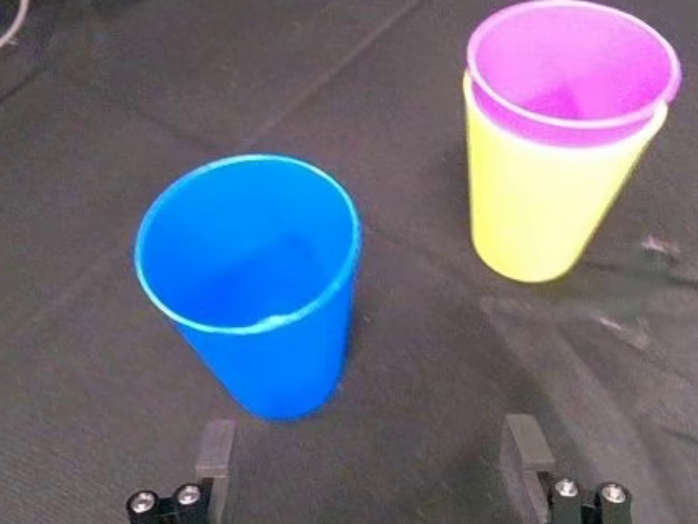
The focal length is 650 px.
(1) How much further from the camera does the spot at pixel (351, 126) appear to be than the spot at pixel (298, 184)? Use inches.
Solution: approximately 4.8 inches
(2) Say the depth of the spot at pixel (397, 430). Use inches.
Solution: approximately 9.2 inches
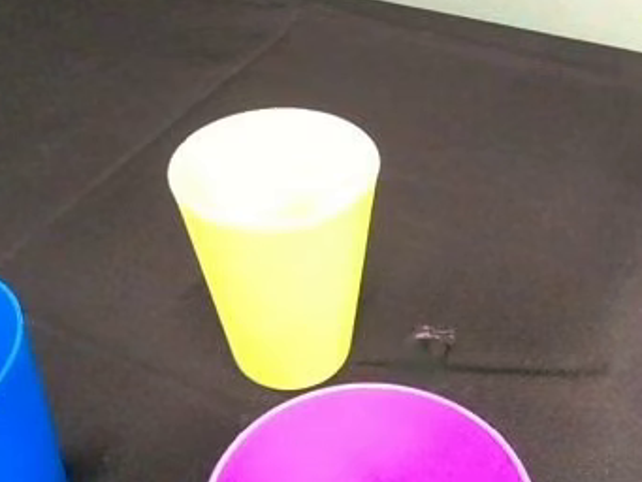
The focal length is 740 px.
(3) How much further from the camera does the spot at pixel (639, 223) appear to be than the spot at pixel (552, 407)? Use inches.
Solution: approximately 3.0 inches
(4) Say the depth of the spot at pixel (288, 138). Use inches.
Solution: approximately 9.9 inches
